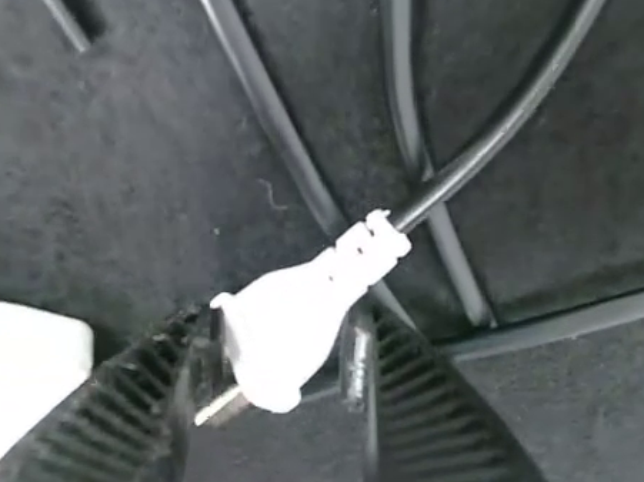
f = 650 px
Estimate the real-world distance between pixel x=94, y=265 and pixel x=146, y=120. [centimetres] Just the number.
3.3
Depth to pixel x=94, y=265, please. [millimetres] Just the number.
122
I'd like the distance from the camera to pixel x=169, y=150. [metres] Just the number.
0.110
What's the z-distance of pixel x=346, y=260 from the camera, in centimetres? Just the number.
11.6
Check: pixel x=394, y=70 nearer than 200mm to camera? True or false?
true
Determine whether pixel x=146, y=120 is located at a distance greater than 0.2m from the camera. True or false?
false
